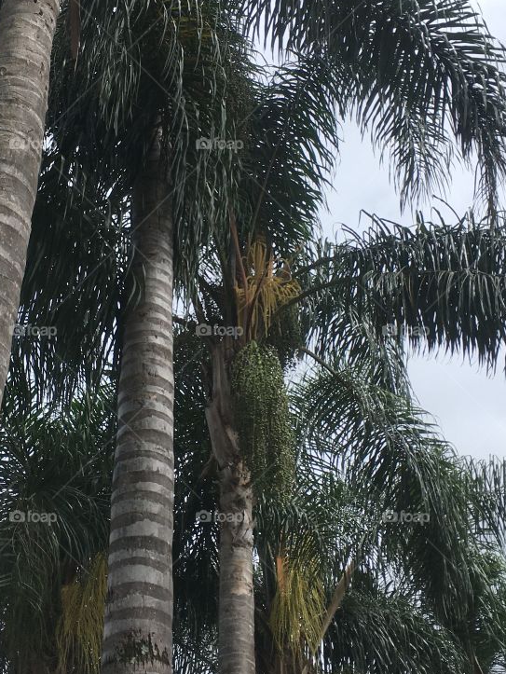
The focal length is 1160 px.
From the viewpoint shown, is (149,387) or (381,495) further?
(381,495)

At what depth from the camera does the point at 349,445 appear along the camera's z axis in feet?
36.4

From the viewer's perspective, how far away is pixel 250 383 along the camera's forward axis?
9016 mm

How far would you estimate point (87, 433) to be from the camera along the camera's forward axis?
11614 millimetres

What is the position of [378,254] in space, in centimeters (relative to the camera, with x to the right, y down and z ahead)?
(112, -73, 1042)

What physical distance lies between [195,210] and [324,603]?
5.59 m

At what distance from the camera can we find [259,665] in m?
11.6

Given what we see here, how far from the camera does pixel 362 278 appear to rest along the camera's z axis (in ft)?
33.6

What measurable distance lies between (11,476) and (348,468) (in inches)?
126

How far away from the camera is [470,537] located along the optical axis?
13.0 m

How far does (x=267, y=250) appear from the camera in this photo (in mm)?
10888

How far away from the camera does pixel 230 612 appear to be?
357 inches

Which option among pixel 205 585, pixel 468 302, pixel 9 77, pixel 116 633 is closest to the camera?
pixel 9 77

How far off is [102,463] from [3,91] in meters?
6.35

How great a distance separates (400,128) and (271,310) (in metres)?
1.94

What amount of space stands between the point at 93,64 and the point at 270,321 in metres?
3.32

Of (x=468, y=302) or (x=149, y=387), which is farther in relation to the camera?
(x=468, y=302)

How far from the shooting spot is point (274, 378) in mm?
9069

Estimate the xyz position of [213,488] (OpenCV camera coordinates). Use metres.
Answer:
(-0.38, 1.44, 11.23)

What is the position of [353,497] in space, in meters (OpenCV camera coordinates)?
(1.06, 1.69, 12.45)

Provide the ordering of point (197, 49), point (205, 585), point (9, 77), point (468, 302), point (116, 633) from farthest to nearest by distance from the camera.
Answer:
point (205, 585)
point (468, 302)
point (197, 49)
point (116, 633)
point (9, 77)

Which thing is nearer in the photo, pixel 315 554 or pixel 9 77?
pixel 9 77

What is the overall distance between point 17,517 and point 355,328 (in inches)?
143
